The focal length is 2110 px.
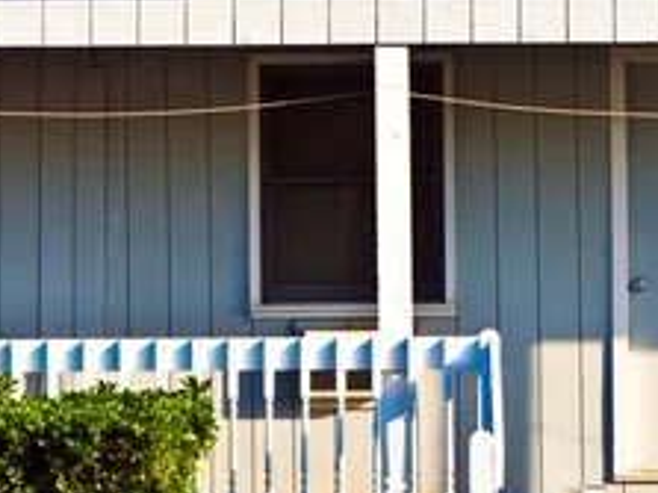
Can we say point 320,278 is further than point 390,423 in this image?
Yes

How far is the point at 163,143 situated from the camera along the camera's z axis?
1050 cm

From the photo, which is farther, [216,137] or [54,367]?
[216,137]

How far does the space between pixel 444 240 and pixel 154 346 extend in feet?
6.60

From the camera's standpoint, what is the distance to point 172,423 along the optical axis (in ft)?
26.5

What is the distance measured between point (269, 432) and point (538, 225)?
7.81ft

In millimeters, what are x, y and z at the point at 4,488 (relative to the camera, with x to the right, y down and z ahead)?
(-1186, 887, 7970)

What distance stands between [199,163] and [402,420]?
237cm

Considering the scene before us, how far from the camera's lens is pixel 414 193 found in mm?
10428

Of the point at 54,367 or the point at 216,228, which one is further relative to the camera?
the point at 216,228

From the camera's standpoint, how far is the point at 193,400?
8473 mm

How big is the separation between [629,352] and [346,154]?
5.60 feet

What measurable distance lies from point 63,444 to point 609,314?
133 inches

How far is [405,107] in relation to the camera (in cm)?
897

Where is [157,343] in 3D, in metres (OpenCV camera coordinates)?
(-0.70, 0.40, 8.88)

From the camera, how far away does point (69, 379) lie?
1020 cm

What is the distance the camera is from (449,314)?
1032cm

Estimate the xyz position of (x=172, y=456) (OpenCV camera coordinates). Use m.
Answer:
(-0.58, 0.78, 8.04)

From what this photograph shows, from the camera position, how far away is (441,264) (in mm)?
10390

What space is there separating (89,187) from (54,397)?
228cm

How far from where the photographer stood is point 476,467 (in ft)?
26.2
